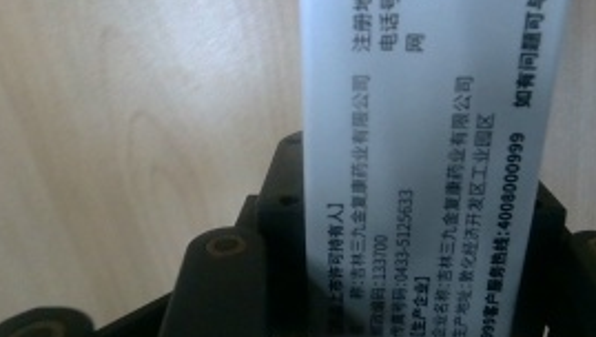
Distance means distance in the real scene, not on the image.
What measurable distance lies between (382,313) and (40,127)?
156mm

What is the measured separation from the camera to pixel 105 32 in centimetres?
16.5

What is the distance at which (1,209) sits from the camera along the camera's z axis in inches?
7.95

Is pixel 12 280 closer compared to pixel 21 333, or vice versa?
pixel 21 333

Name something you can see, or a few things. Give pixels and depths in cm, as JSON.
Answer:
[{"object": "white printed carton", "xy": [433, 105], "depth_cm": 6.1}]

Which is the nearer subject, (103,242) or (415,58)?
(415,58)

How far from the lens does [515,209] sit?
66 millimetres

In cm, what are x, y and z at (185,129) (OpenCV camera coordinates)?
(-4.0, -1.4, 17.7)

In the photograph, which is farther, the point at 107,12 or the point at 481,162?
the point at 107,12

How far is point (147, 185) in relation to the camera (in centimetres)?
18.8

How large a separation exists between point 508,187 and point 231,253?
0.042 metres

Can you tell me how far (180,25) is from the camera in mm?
161

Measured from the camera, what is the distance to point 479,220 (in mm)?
68

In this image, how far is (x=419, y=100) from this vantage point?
0.201ft

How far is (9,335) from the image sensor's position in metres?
0.061

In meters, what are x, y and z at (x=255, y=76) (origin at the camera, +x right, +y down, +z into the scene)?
(-0.014, -0.031, 0.165)

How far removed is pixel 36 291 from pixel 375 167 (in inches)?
7.91
